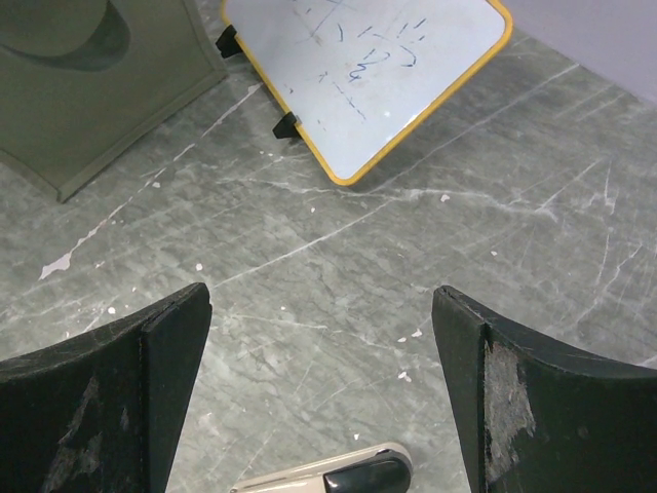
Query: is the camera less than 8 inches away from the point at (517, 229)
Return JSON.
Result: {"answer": false}
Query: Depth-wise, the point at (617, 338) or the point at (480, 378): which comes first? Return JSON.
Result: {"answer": "point at (480, 378)"}
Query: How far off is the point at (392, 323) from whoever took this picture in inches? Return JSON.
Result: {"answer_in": 15.3}
